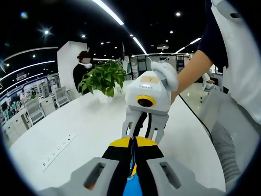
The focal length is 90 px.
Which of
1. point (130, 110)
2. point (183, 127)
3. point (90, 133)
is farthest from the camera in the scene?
point (90, 133)

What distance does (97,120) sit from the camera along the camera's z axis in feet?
1.458

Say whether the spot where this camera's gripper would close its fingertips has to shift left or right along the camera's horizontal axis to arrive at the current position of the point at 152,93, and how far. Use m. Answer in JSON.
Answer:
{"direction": "right", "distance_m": 0.024}

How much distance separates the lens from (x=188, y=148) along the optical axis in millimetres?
198

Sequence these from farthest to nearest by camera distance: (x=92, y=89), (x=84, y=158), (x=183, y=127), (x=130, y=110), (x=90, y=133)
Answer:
(x=92, y=89), (x=90, y=133), (x=183, y=127), (x=84, y=158), (x=130, y=110)

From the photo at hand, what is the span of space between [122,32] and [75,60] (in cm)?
233.5

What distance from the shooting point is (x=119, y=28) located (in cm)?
259.4

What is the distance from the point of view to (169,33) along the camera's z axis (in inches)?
125.09

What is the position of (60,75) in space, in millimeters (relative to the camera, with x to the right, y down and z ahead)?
(-2892, -915, 2505)

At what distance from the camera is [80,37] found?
2.402m

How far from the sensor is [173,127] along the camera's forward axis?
0.318 meters

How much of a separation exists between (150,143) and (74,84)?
3107mm

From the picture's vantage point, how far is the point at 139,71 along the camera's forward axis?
5.507 metres

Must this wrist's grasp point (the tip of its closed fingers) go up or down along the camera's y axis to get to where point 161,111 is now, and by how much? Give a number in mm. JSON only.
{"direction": "up", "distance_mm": 35}

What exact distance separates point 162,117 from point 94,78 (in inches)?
22.63

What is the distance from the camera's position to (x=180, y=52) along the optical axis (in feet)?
15.294

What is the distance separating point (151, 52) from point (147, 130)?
5.915 metres

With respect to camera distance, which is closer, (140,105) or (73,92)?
(140,105)

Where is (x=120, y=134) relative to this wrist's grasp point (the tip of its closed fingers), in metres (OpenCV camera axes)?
(-0.050, 0.091, 0.208)

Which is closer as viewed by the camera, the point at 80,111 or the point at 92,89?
the point at 80,111

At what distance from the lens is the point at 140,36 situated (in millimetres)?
3645

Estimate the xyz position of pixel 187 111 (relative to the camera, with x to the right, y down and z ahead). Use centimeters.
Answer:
(30.9, 7.2, 40.9)

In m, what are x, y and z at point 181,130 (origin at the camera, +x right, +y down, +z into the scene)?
(0.200, 0.131, 0.287)

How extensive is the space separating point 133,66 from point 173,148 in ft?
18.709

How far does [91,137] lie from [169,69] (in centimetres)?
37.1

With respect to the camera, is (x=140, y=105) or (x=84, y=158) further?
(x=84, y=158)

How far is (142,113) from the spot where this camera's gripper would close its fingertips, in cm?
5.8
